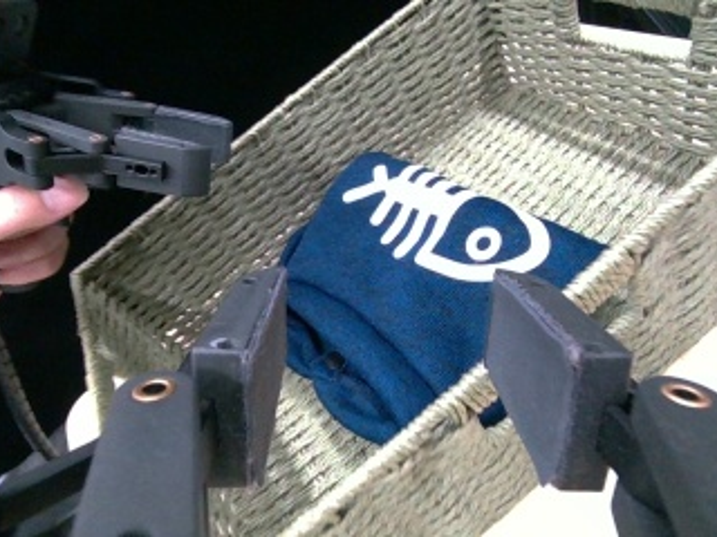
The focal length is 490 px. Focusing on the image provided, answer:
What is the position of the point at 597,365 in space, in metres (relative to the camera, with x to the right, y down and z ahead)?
(0.034, 0.014, 0.070)

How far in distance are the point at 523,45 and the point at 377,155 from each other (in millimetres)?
147

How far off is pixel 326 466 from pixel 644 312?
0.194 m

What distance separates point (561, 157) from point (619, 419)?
0.335m

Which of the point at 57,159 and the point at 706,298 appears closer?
the point at 57,159

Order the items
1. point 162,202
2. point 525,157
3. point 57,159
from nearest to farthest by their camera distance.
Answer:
point 57,159
point 162,202
point 525,157

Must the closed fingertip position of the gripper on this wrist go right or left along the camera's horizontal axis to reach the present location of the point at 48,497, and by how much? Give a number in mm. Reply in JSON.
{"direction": "left", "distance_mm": 45}

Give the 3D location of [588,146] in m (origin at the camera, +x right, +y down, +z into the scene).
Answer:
(0.168, -0.090, 0.362)

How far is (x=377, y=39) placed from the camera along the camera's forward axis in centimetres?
36.1

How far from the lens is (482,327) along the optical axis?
0.855 ft

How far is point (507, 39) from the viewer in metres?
0.396

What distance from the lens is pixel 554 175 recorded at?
359mm

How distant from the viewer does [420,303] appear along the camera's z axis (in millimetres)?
278

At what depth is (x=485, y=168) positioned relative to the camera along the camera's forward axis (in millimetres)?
393

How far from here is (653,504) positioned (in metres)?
0.063

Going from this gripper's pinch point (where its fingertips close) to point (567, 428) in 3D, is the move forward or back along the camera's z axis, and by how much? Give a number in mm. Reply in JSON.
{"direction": "back", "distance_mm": 39}

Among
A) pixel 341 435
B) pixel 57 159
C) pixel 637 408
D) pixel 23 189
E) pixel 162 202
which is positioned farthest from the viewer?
pixel 162 202

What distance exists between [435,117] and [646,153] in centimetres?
16.3

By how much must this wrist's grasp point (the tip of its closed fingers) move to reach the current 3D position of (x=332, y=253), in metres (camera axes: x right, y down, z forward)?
(-0.022, -0.019, 0.222)

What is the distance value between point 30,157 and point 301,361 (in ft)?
0.607

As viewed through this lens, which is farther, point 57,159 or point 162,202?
point 162,202

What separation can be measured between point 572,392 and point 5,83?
0.896 feet

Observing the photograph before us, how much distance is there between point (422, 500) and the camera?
19.2 centimetres

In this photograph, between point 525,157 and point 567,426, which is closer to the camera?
point 567,426

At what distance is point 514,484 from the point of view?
9.14 inches

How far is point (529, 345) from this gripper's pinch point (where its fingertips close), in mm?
38

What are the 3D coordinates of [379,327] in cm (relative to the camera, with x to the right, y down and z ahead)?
(1.2, 3.4, 28.0)
